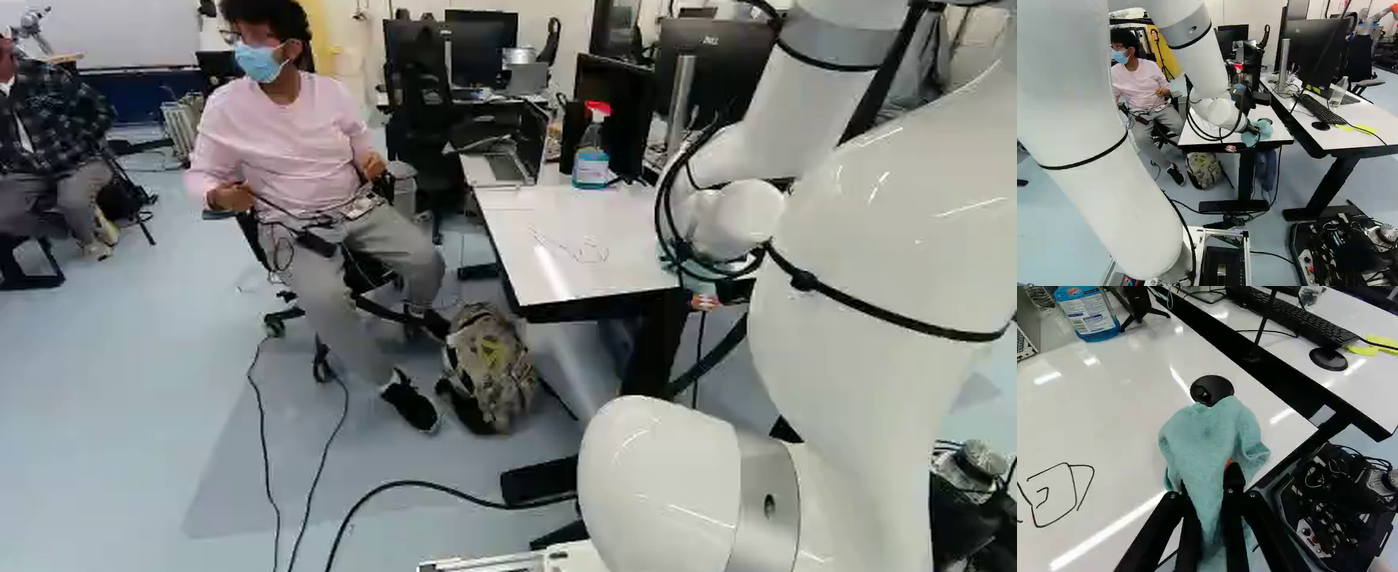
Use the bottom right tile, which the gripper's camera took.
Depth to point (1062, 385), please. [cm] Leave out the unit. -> 30
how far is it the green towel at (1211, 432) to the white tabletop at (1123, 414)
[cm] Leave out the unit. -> 20
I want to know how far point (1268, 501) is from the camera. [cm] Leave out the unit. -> 88
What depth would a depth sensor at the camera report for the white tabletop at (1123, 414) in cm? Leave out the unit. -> 26
